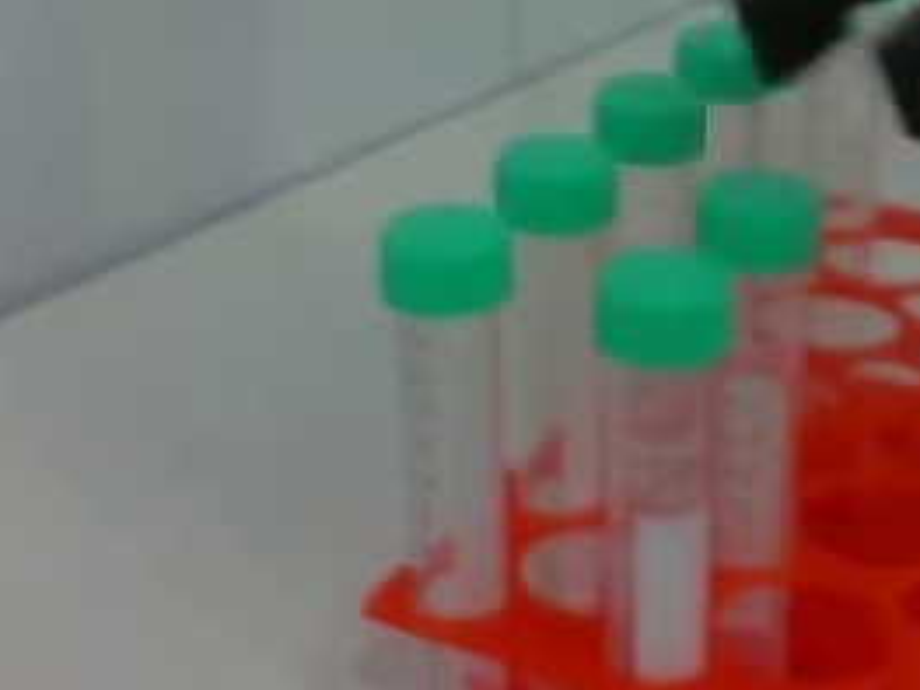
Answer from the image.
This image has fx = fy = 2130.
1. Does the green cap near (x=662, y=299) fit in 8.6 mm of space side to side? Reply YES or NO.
NO
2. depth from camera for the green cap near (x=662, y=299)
Its depth is about 321 mm.
